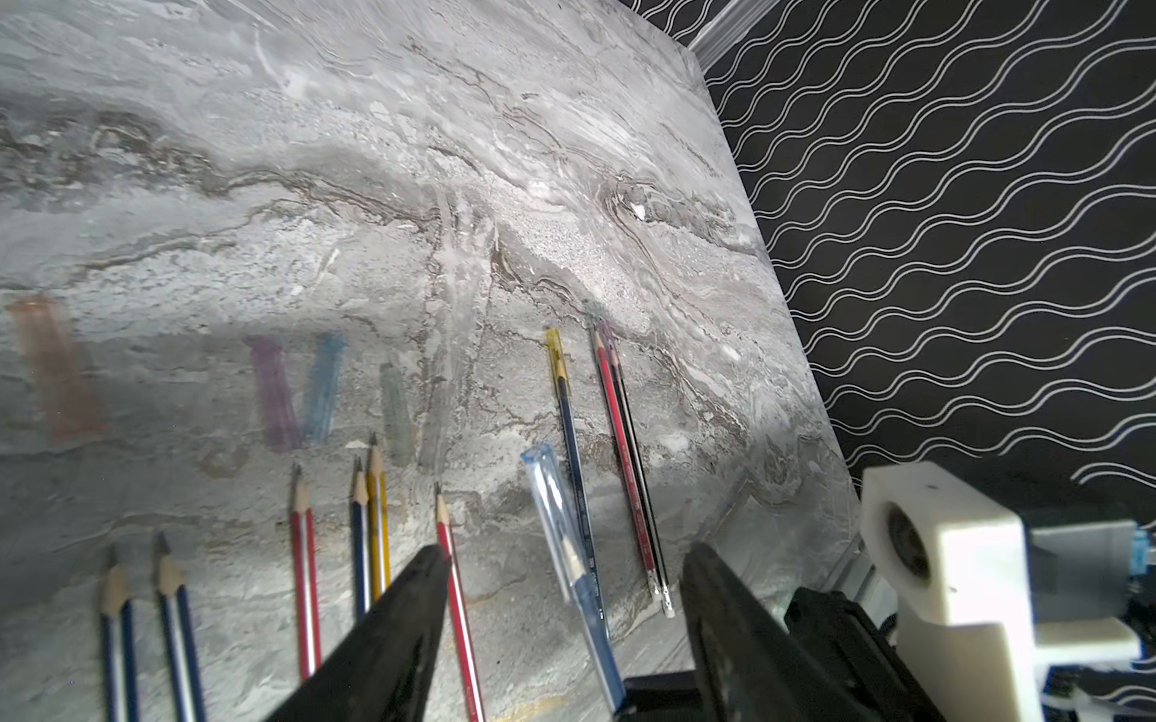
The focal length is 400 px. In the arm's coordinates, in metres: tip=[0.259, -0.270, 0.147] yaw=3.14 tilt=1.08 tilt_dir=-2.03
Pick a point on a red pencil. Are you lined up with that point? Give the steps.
Red pencil: pixel (471, 688)
Going straight down, the gripper lands at: (391, 559)
Error right in the picture ≈ 0.046 m
Error up in the picture ≈ -0.052 m
Picture right, in the arm's axes = (cos(yaw), sin(yaw)) = (cos(3.14), sin(3.14)) = (-1.000, 0.002)
Picture up, in the arm's axes = (-sin(yaw), cos(yaw)) = (-0.002, -1.000)
Move = error right × picture right + error up × picture up = 0.046 × (-1.000, 0.002) + (-0.052) × (-0.002, -1.000) = (-0.046, 0.052) m
Target = tip + move = (0.259, -0.270) + (-0.046, 0.052) = (0.213, -0.218) m
Distance to move = √((-0.046)² + 0.052²) = 0.069 m
Lined up (within 0.02 m)? 0.069 ≥ 0.02, so no
